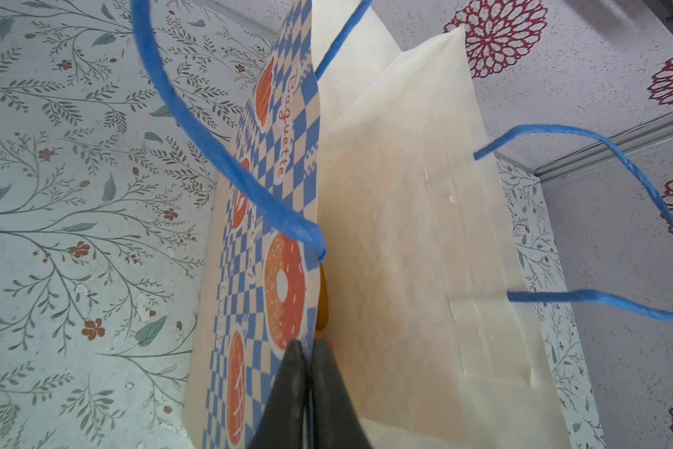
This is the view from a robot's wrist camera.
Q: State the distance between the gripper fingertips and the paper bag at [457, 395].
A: My estimate: 131 mm.
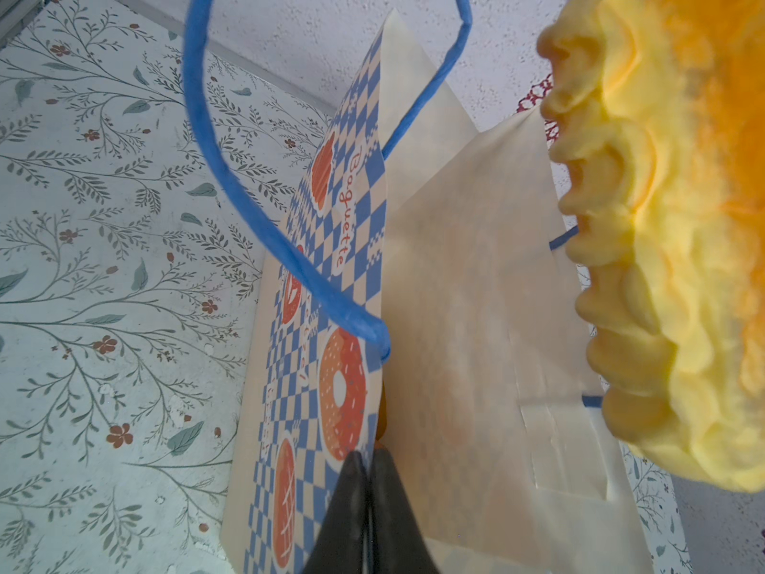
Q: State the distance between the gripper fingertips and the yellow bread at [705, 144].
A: My estimate: 114 mm.
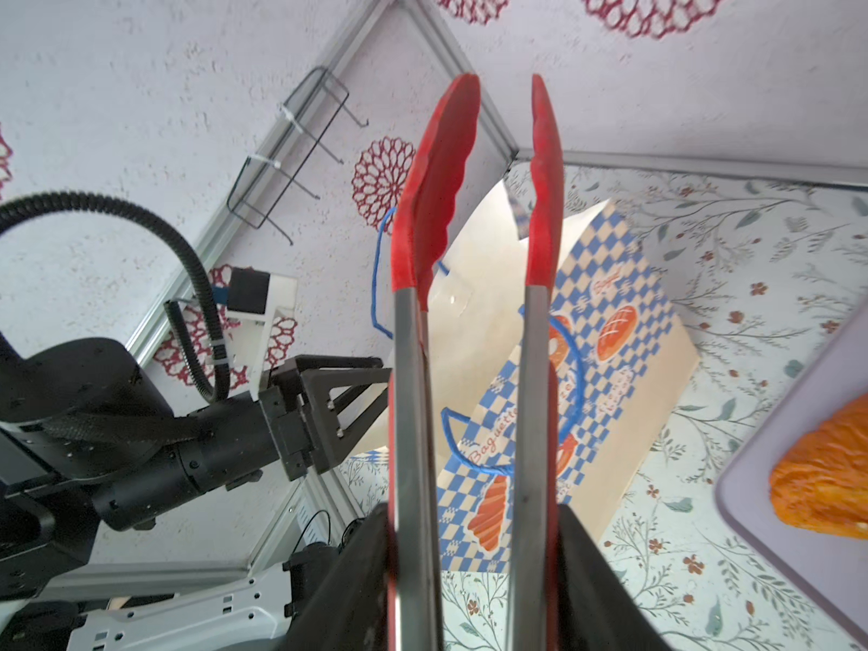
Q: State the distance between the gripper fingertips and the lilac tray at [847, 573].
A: My estimate: 407 mm.
